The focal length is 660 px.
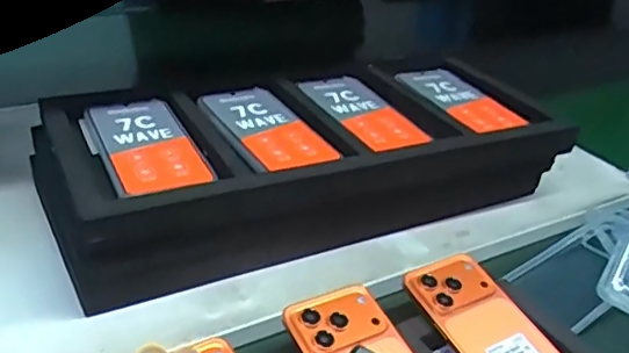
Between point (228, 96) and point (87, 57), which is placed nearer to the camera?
point (228, 96)

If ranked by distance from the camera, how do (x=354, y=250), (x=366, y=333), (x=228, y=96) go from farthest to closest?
(x=228, y=96) > (x=354, y=250) > (x=366, y=333)

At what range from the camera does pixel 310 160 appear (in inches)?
22.71

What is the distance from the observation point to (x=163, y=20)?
5.606 ft

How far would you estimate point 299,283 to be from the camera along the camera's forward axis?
21.90 inches

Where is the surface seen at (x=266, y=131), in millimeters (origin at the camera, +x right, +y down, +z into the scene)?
(-46, -42, 624)

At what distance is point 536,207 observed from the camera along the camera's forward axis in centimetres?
70.9

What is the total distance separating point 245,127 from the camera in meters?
0.63

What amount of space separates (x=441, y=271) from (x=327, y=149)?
0.15 metres

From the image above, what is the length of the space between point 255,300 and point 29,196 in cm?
26.5

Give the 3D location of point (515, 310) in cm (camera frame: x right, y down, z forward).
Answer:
(16.3, 10.8, 53.1)

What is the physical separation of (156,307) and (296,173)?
0.519 feet

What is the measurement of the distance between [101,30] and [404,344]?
4.978 ft

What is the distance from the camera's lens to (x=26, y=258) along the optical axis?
55.0 cm

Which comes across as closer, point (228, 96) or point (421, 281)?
point (421, 281)

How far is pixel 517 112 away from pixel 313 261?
297mm

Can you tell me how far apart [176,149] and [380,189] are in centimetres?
18.4

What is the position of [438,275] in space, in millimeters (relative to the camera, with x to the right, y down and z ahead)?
(102, 82, 541)

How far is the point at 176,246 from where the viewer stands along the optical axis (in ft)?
1.70

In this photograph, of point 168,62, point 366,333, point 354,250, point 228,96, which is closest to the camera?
point 366,333

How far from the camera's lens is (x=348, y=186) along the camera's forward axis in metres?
0.57

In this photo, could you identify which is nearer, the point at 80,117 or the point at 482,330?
the point at 482,330

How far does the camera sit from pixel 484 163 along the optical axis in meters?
0.62
